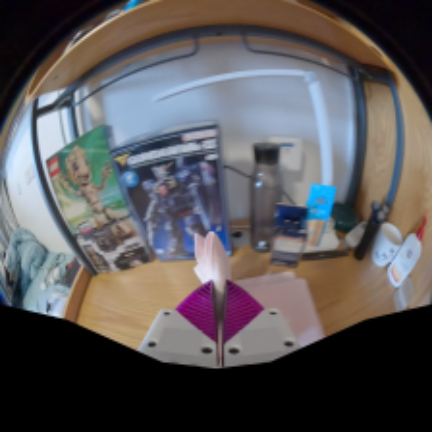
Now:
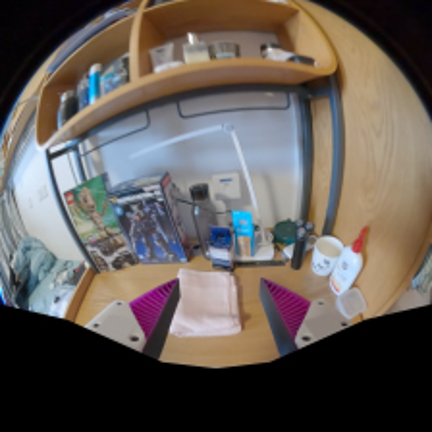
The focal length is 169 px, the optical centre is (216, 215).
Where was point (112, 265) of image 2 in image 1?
[116, 264]
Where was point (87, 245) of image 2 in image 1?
[78, 237]
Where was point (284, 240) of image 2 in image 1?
[340, 225]
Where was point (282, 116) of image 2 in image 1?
[338, 88]
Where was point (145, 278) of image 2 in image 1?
[169, 284]
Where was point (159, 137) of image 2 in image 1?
[193, 83]
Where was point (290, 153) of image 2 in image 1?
[345, 128]
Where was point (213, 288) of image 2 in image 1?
[284, 295]
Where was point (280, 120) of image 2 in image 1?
[337, 91]
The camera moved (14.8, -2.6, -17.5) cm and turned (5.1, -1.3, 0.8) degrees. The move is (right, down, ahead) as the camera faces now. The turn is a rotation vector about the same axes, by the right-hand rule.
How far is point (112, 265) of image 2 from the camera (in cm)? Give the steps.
In image 1: (116, 264)
Lens distortion: too large to triangulate
Depth: about 56.2 cm
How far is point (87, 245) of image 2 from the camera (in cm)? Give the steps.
In image 1: (78, 237)
Lens distortion: too large to triangulate
Depth: about 50.6 cm
